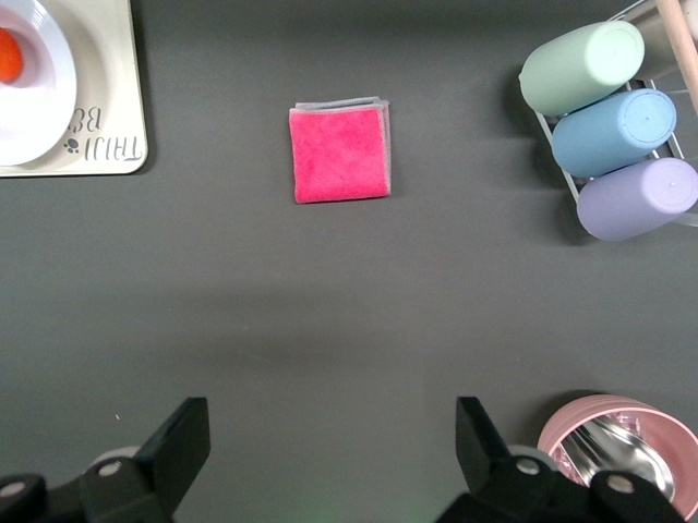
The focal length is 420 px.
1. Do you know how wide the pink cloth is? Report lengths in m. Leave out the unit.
0.117
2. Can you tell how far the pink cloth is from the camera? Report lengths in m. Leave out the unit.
0.516
